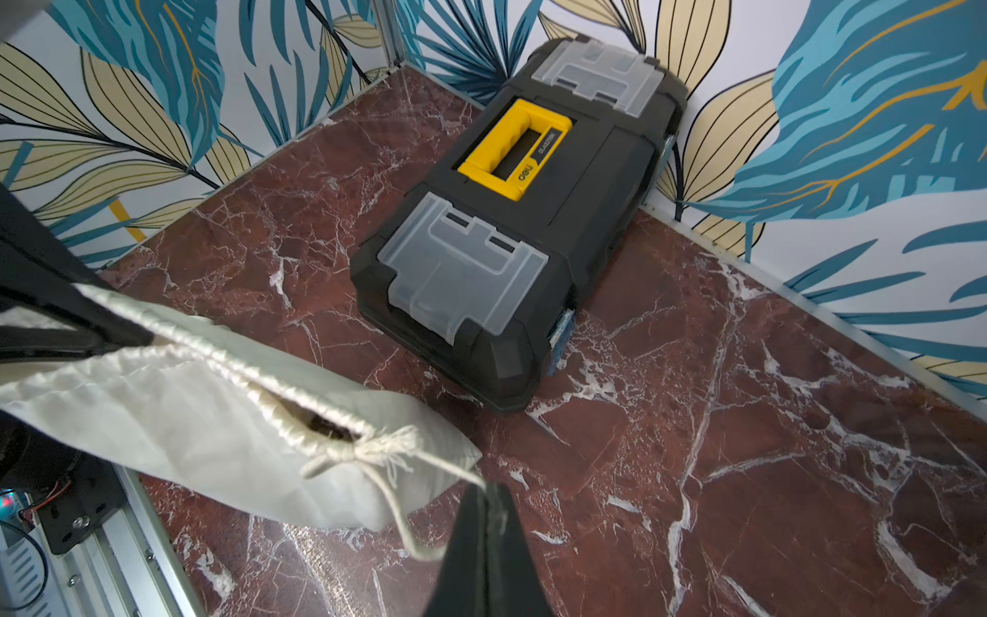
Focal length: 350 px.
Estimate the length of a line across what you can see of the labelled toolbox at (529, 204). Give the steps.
Actual span: about 40.4 cm
Opposite edges: (421, 357), (636, 54)
Span in the image = sqrt((636 - 421)^2 + (357 - 54)^2) = 372 px
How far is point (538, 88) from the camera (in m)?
0.393
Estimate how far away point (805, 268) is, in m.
0.466
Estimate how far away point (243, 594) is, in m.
0.359
